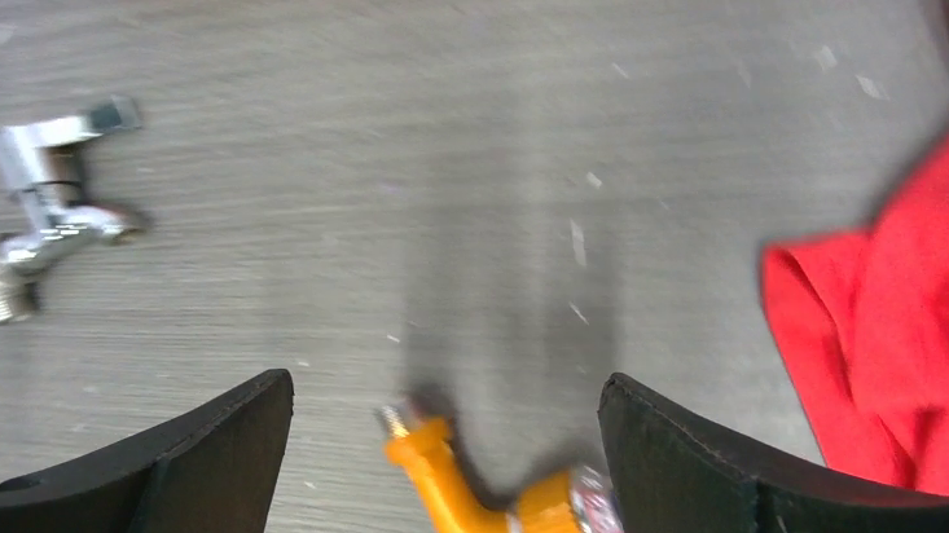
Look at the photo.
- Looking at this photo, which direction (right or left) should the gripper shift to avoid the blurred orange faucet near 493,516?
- Left
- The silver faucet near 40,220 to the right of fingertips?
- No
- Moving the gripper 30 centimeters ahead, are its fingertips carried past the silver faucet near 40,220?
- Yes
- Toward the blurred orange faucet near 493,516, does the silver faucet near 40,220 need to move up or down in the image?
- Down
